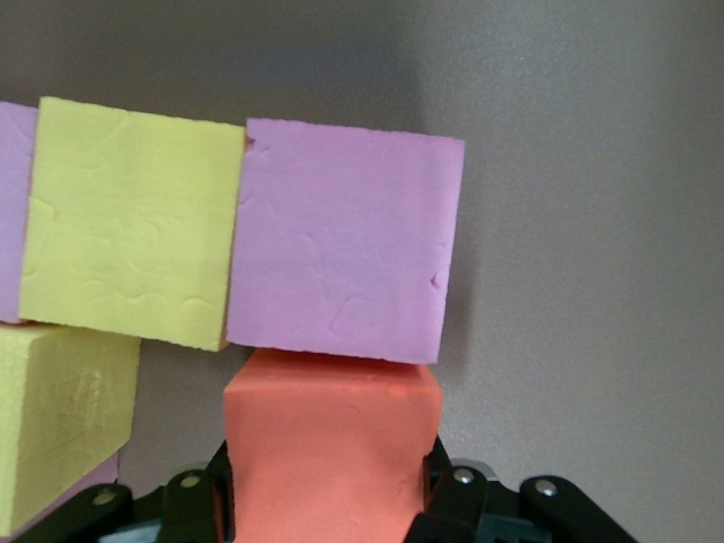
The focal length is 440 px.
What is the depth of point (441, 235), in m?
0.119
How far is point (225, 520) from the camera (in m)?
0.118
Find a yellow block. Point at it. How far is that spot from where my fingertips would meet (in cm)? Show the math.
Where the fingertips would meet: pixel (335, 432), depth ≈ 16.4 cm
Yellow block: pixel (130, 226), depth ≈ 12.1 cm
Forward = object depth - fingertip depth = 12.1 - 16.4 = -4.3 cm
Right of the fingertips ≈ -5.4 cm
Down from the fingertips ≈ -7.3 cm
Straight-line distance = √(forward² + right² + down²) = √((-4.3)² + (-5.4)² + (-7.3)²) = 10.0 cm
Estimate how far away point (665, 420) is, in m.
0.180
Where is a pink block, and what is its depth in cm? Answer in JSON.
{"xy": [345, 242], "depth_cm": 12.0}
